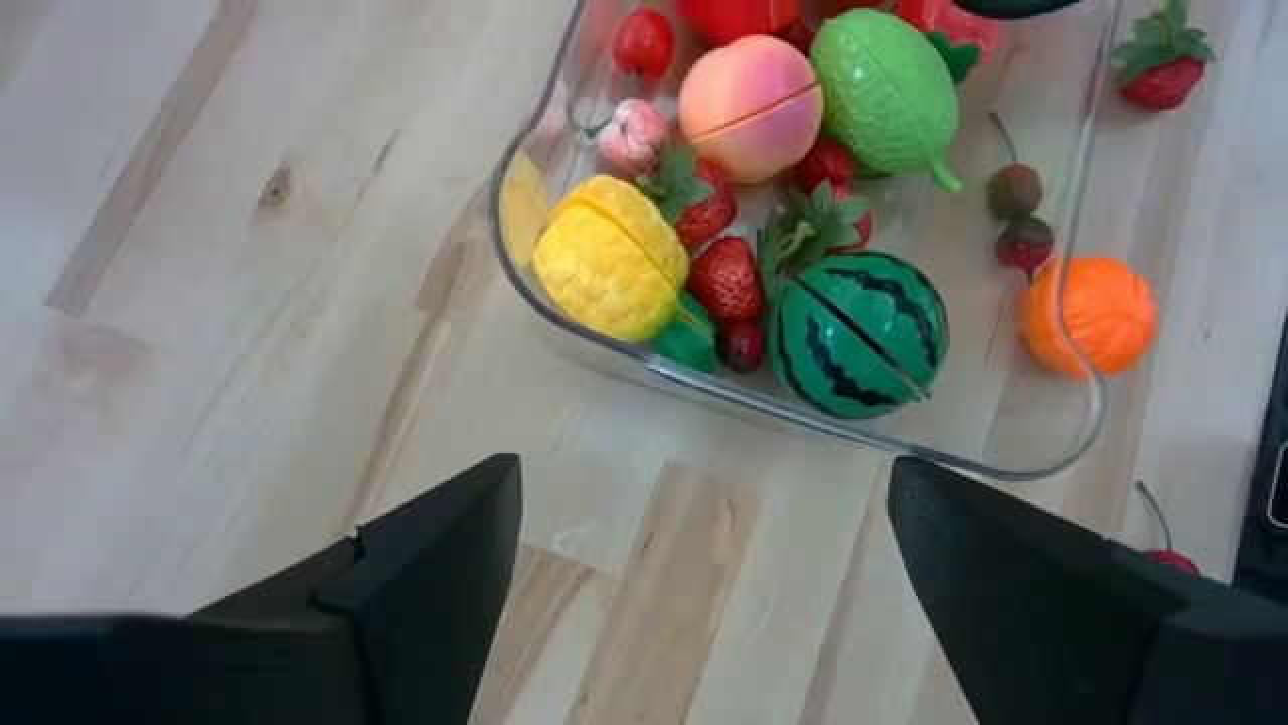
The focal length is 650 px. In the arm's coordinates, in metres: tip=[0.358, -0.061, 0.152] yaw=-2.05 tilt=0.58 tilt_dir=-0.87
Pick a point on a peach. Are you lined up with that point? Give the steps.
Peach: at (749, 105)
Where the gripper would land: (585, 486)
Gap right in the image ≈ 0.048 m
Gap up in the image ≈ 0.132 m
Image right, in the arm's axes = (cos(yaw), sin(yaw)) = (cos(-2.05), sin(-2.05)) = (-0.461, -0.887)
Image up, in the arm's axes = (-sin(yaw), cos(yaw)) = (0.887, -0.461)
Move = gap right · image right + gap up · image up = 0.048 · (-0.461, -0.887) + 0.132 · (0.887, -0.461) = (0.095, -0.103) m
New position = tip + move = (0.358, -0.061) + (0.095, -0.103) = (0.453, -0.164) m
Distance to move = √(0.095² + (-0.103)²) = 0.140 m
Lined up (within 0.02 m)? 0.140 ≥ 0.02, so no
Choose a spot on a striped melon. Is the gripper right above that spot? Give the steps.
Striped melon: at (862, 333)
Where the gripper would land: (585, 486)
Gap right in the image ≈ 0.084 m
Gap up in the image ≈ 0.051 m
Image right, in the arm's axes = (cos(yaw), sin(yaw)) = (cos(-2.05), sin(-2.05)) = (-0.461, -0.887)
Image up, in the arm's axes = (-sin(yaw), cos(yaw)) = (0.887, -0.461)
Move = gap right · image right + gap up · image up = 0.084 · (-0.461, -0.887) + 0.051 · (0.887, -0.461) = (0.007, -0.098) m
New position = tip + move = (0.358, -0.061) + (0.007, -0.098) = (0.365, -0.159) m
Distance to move = √(0.007² + (-0.098)²) = 0.098 m
Lined up (within 0.02 m)? 0.098 ≥ 0.02, so no
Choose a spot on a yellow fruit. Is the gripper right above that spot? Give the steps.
Yellow fruit: at (604, 258)
Where the gripper would land: (585, 486)
Gap right in the image ≈ -0.003 m
Gap up in the image ≈ 0.073 m
Image right, in the arm's axes = (cos(yaw), sin(yaw)) = (cos(-2.05), sin(-2.05)) = (-0.461, -0.887)
Image up, in the arm's axes = (-sin(yaw), cos(yaw)) = (0.887, -0.461)
Move = gap right · image right + gap up · image up = -0.003 · (-0.461, -0.887) + 0.073 · (0.887, -0.461) = (0.066, -0.031) m
New position = tip + move = (0.358, -0.061) + (0.066, -0.031) = (0.424, -0.092) m
Distance to move = √(0.066² + (-0.031)²) = 0.073 m
Lined up (within 0.02 m)? 0.073 ≥ 0.02, so no
